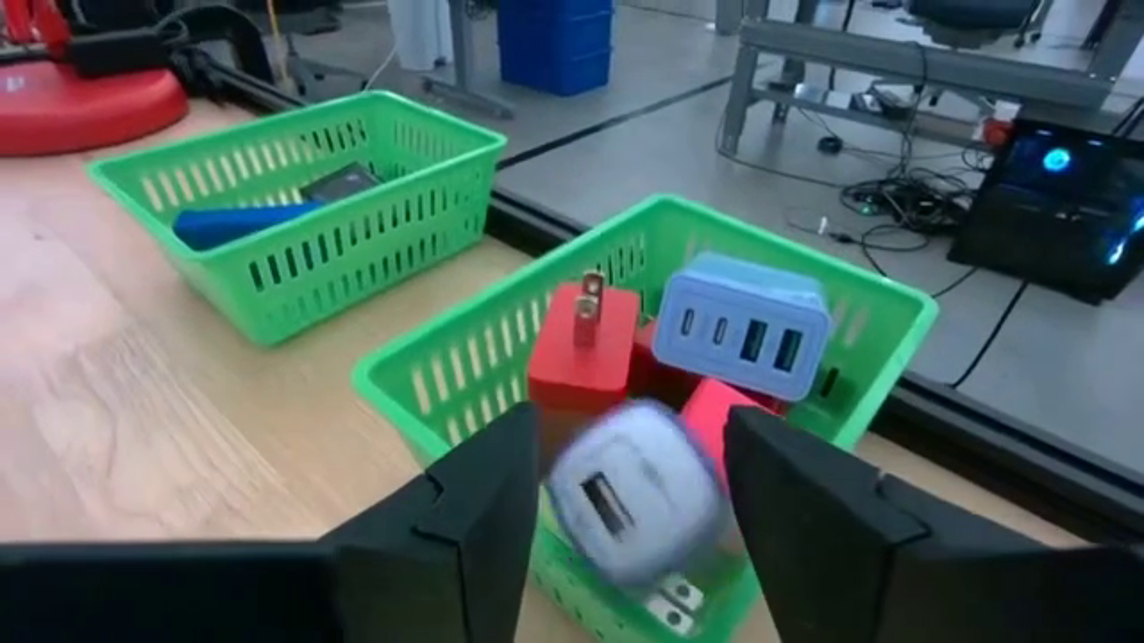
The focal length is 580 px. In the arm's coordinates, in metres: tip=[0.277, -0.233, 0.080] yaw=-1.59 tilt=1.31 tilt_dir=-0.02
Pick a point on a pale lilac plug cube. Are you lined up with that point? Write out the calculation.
Pale lilac plug cube: pixel (624, 486)
Going straight down, the gripper lands at: (623, 495)
Error right in the picture ≈ 0.000 m
Error up in the picture ≈ 0.002 m
Picture right, in the arm's axes = (cos(yaw), sin(yaw)) = (cos(-1.59), sin(-1.59)) = (-0.019, -1.000)
Picture up, in the arm's axes = (-sin(yaw), cos(yaw)) = (1.000, -0.019)
Move = error right * picture right + error up * picture up = 0.000 * (-0.019, -1.000) + 0.002 * (1.000, -0.019) = (0.002, 0.000) m
Goal = tip + move = (0.277, -0.233) + (0.002, 0.000) = (0.279, -0.233) m
Distance to move = sqrt(0.002^2 + 0.000^2) = 0.002 m
Lined up (within 0.02 m)? 0.002 < 0.02, so yes
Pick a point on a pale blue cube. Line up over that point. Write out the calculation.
Pale blue cube: pixel (742, 331)
Going straight down, the gripper lands at: (623, 495)
Error right in the picture ≈ 0.037 m
Error up in the picture ≈ 0.055 m
Picture right, in the arm's axes = (cos(yaw), sin(yaw)) = (cos(-1.59), sin(-1.59)) = (-0.019, -1.000)
Picture up, in the arm's axes = (-sin(yaw), cos(yaw)) = (1.000, -0.019)
Move = error right * picture right + error up * picture up = 0.037 * (-0.019, -1.000) + 0.055 * (1.000, -0.019) = (0.054, -0.038) m
Goal = tip + move = (0.277, -0.233) + (0.054, -0.038) = (0.331, -0.271) m
Distance to move = sqrt(0.054^2 + (-0.038)^2) = 0.066 m
Lined up before the move (within 0.02 m)? 0.066 >= 0.02, so no
